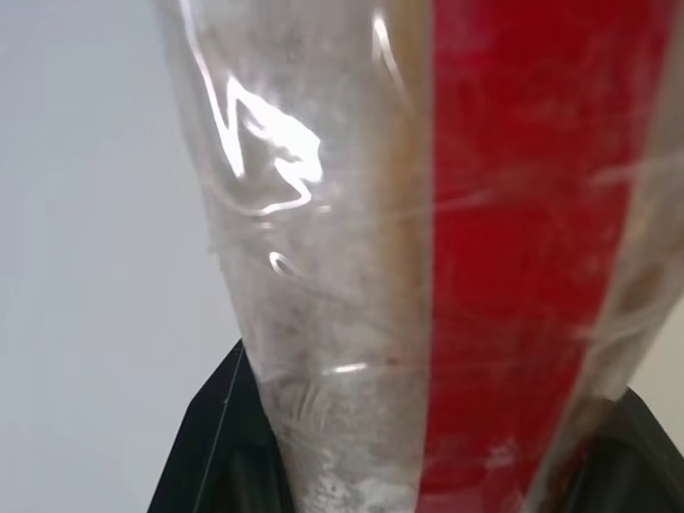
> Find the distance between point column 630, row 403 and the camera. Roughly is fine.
7 cm
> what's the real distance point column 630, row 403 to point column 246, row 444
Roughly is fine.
6 cm
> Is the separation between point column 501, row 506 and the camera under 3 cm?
No
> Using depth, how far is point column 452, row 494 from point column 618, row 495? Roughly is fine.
2 cm
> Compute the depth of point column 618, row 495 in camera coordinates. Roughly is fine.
7 cm
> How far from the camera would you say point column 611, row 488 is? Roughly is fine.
7 cm
